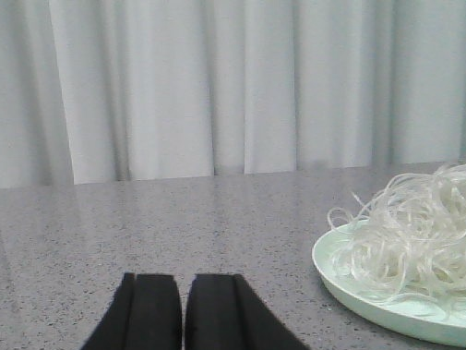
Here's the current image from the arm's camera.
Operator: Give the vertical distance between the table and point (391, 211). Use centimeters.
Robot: 5.3 centimeters
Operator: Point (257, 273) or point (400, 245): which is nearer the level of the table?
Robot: point (257, 273)
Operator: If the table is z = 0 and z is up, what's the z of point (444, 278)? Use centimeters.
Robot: 2.5 centimeters
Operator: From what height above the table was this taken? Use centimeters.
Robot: 17.2 centimeters
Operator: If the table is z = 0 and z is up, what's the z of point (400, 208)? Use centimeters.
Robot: 5.5 centimeters
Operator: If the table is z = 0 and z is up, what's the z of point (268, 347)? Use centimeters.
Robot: 12.3 centimeters
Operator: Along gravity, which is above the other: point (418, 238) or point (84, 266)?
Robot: point (418, 238)
